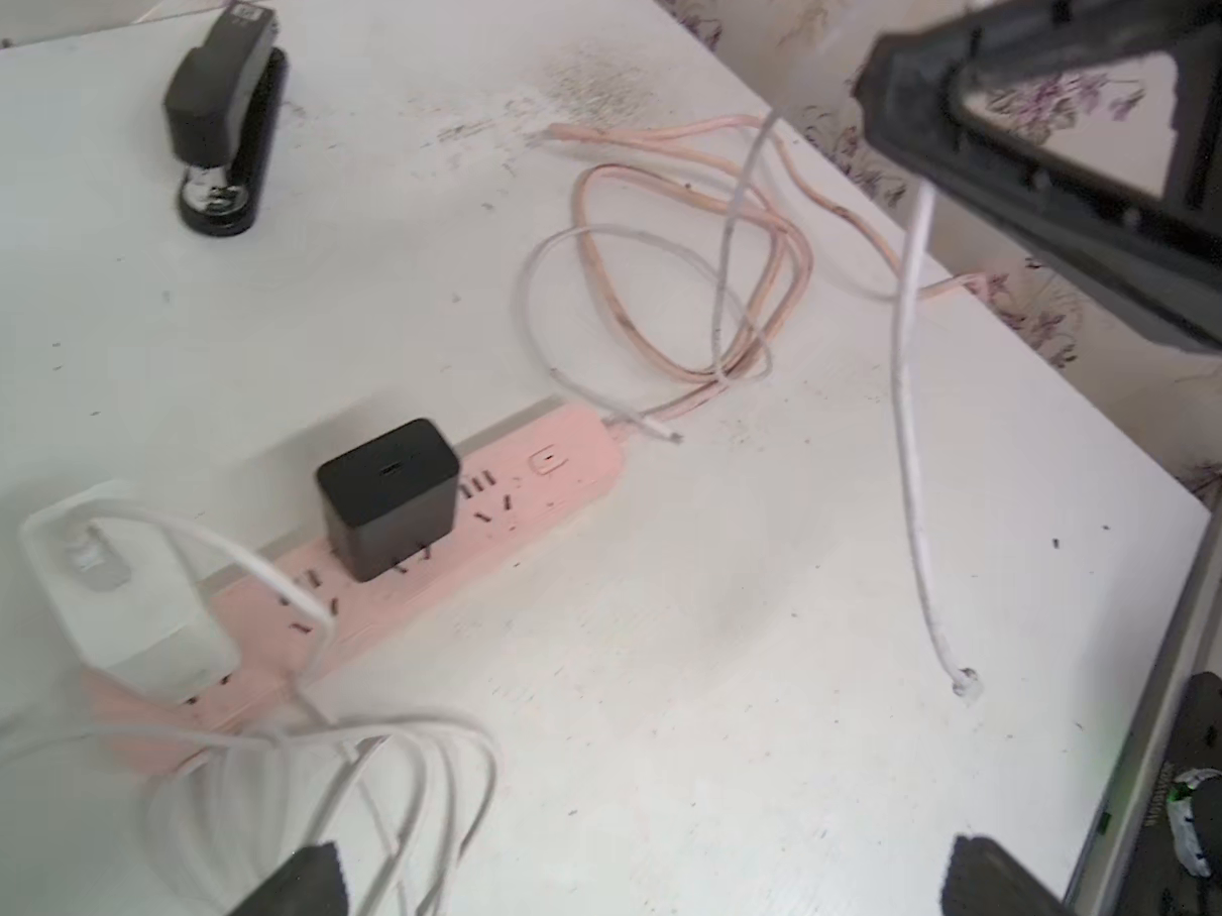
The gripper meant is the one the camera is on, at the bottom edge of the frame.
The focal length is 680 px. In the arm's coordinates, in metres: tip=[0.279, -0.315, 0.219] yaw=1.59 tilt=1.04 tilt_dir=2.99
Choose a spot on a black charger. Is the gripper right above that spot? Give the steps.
Black charger: at (386, 498)
Spot straight below the gripper: (503, 911)
Error right in the picture ≈ -0.063 m
Error up in the picture ≈ 0.120 m
Picture right, in the arm's axes = (cos(yaw), sin(yaw)) = (cos(1.59), sin(1.59)) = (-0.019, 1.000)
Picture up, in the arm's axes = (-sin(yaw), cos(yaw)) = (-1.000, -0.019)
Move = error right · picture right + error up · picture up = -0.063 · (-0.019, 1.000) + 0.120 · (-1.000, -0.019) = (-0.119, -0.065) m
Goal = tip + move = (0.279, -0.315) + (-0.119, -0.065) = (0.160, -0.380) m
Length of the move = √((-0.119)² + (-0.065)²) = 0.136 m
Lined up (within 0.02 m)? 0.136 ≥ 0.02, so no
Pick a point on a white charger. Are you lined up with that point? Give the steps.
White charger: at (135, 597)
Spot straight below the gripper: (503, 911)
Error right in the picture ≈ -0.127 m
Error up in the picture ≈ 0.074 m
Picture right, in the arm's axes = (cos(yaw), sin(yaw)) = (cos(1.59), sin(1.59)) = (-0.019, 1.000)
Picture up, in the arm's axes = (-sin(yaw), cos(yaw)) = (-1.000, -0.019)
Move = error right · picture right + error up · picture up = -0.127 · (-0.019, 1.000) + 0.074 · (-1.000, -0.019) = (-0.072, -0.128) m
Goal = tip + move = (0.279, -0.315) + (-0.072, -0.128) = (0.207, -0.443) m
Length of the move = √((-0.072)² + (-0.128)²) = 0.147 m
Lined up (within 0.02 m)? 0.147 ≥ 0.02, so no
